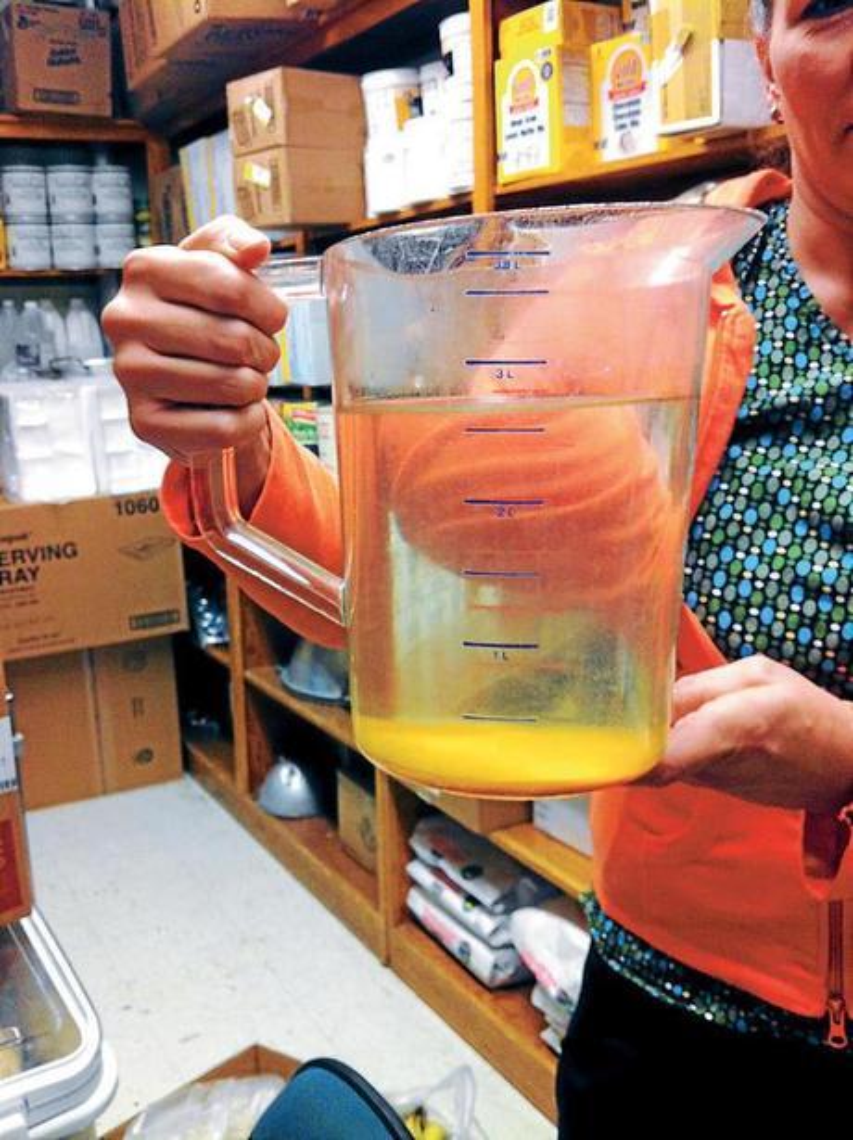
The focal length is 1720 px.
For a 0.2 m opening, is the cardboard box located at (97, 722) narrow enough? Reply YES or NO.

NO

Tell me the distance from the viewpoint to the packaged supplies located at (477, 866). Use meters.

2.92 m

